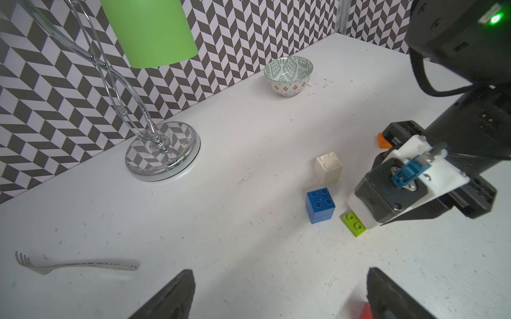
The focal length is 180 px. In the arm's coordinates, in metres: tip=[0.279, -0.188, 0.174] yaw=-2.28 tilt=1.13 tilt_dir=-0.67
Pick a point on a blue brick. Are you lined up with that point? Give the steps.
Blue brick: at (320, 205)
Going straight down, the gripper lands at: (281, 297)
Gap right in the image: about 0.059 m
Gap up in the image: about 0.095 m
Image right, in the arm's axes = (cos(yaw), sin(yaw)) = (cos(-2.28), sin(-2.28)) = (-0.651, -0.759)
Image up, in the arm's axes = (-sin(yaw), cos(yaw)) = (0.759, -0.651)
Move = gap right * image right + gap up * image up = 0.059 * (-0.651, -0.759) + 0.095 * (0.759, -0.651) = (0.034, -0.107) m
New position = tip + move = (0.279, -0.188) + (0.034, -0.107) = (0.313, -0.295) m
Length of the move = sqrt(0.034^2 + (-0.107)^2) = 0.112 m
Lined up (within 0.02 m)? 0.112 >= 0.02, so no
